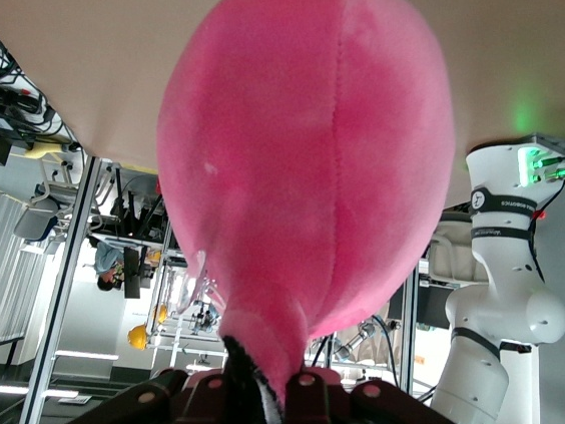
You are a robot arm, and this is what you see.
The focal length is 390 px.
Q: i need the depth for pixel column 129, row 33
(in cm) Digits only.
A: 61.8
Q: Does pixel column 357, row 5 lie farther from the camera than pixel column 493, row 300? Write 1 for yes and 0 for no.
A: 0
Q: Is pixel column 349, row 311 further away from the camera than pixel column 475, row 74? Write 1 for yes and 0 for no.
A: 0
Q: Which one's further back, pixel column 133, row 149 or pixel column 177, row 68?
A: pixel column 133, row 149
Q: how far between pixel column 349, row 311 and pixel column 133, row 149
(in cm) Digits only.
A: 111.3
Q: Straight-line distance, pixel column 357, row 5 to pixel column 493, row 300? (in cm) Digits only.
A: 71.6
